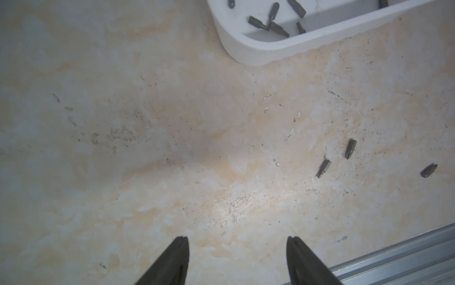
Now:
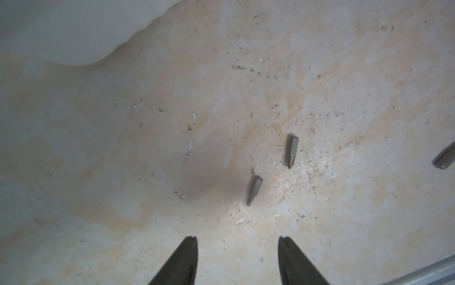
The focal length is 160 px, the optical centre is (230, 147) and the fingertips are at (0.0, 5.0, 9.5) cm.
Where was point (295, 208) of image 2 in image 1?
[344, 186]
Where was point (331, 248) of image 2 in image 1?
[359, 217]
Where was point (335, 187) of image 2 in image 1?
[368, 177]
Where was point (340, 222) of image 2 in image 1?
[367, 200]
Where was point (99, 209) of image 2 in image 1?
[218, 160]
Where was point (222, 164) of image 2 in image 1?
[308, 148]
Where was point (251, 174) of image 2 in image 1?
[323, 158]
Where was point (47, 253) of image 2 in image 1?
[165, 187]
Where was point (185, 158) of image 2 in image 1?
[286, 138]
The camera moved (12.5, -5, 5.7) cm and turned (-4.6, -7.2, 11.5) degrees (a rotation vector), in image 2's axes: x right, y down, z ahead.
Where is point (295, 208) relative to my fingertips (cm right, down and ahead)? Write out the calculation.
Match in image 1: (344, 186)
Lens distortion: small
Without the rotation = (344, 186) rotated by (4.6, 7.2, -11.5) degrees = (381, 148)
Shift in x = 381 - 295 = 86 px
Pixels from centre = 381 - 230 = 151 px
Depth = (focal length * move right - pixels from centre * move ahead) / shift = (160 * 12.5 - 151 * 5.7) / 86 = (2000 - 860.7) / 86 = 1139.3 / 86 = 13.2 cm
Right of the camera ~ 5.4 cm
Down from the camera ~ 4.8 cm
From the fingertips = (right, down, depth) - fingertips = (5.4, 4.8, 13.2) - (0.0, 5.0, 9.5) = (5.4, -0.2, 3.7) cm
Between the fingers? no
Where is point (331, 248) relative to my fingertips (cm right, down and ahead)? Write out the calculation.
Match in image 1: (359, 217)
Lens distortion: small
Without the rotation = (359, 217) rotated by (4.6, 7.2, -11.5) degrees = (404, 178)
Shift in x = 404 - 331 = 73 px
Pixels from centre = 404 - 230 = 174 px
Depth = (focal length * move right - pixels from centre * move ahead) / shift = (160 * 12.5 - 174 * 5.7) / 73 = (2000 - 991.8) / 73 = 1008.2 / 73 = 13.8 cm
Right of the camera ~ 8.7 cm
Down from the camera ~ 8.2 cm
From the fingertips = (right, down, depth) - fingertips = (8.7, 8.2, 13.8) - (0.0, 5.0, 9.5) = (8.7, 3.2, 4.3) cm
Between the fingers? no
